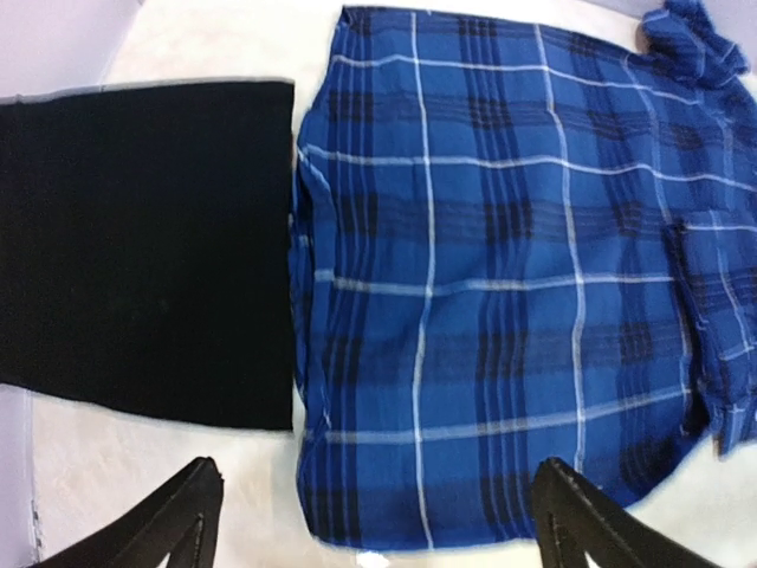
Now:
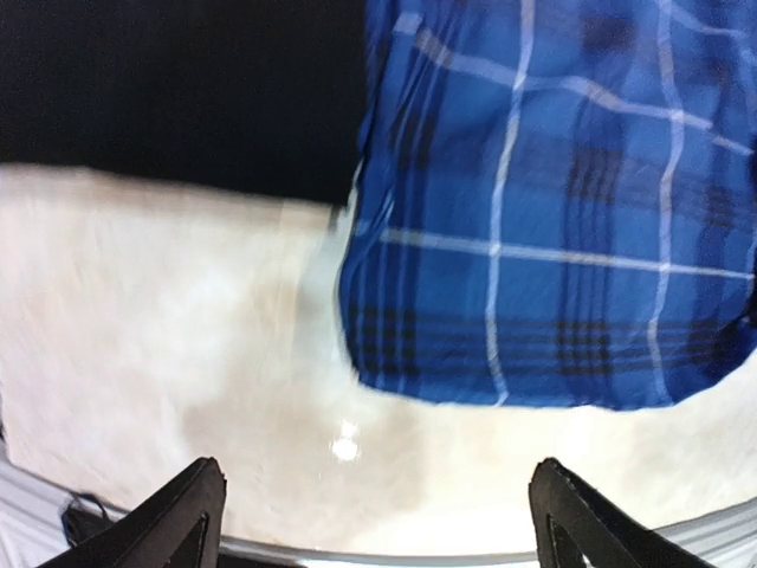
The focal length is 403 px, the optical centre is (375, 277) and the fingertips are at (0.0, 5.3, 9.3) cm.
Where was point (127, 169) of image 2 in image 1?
[124, 405]
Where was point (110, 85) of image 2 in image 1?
[107, 348]
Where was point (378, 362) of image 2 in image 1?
[330, 529]
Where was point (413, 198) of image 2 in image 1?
[346, 406]
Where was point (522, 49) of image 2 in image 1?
[429, 263]
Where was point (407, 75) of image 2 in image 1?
[330, 312]
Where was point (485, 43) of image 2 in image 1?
[395, 267]
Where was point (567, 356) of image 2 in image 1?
[491, 506]
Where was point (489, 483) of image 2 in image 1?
out of view
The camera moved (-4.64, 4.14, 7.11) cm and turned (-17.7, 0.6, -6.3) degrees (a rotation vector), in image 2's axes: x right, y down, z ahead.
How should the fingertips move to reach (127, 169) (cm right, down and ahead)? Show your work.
Same point in image 1: (124, 405)
Lens distortion: too large to triangulate
Depth by eye ≈ 13.9 cm
Right of the camera ≈ -10.1 cm
Down from the camera ≈ -4.4 cm
From the fingertips = (right, down, depth) − fingertips = (-10.1, -4.4, 13.9) − (0.0, 5.3, 9.3) = (-10.1, -9.7, 4.6) cm
If I closed now, would that point be between the fingertips? no
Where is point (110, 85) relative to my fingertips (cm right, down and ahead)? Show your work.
Same point in image 1: (107, 348)
Lens distortion: too large to triangulate
Depth by eye ≈ 12.2 cm
Right of the camera ≈ -10.4 cm
Down from the camera ≈ -7.5 cm
From the fingertips = (right, down, depth) − fingertips = (-10.4, -7.5, 12.2) − (0.0, 5.3, 9.3) = (-10.4, -12.8, 2.9) cm
If I closed now, would that point be between the fingertips? no
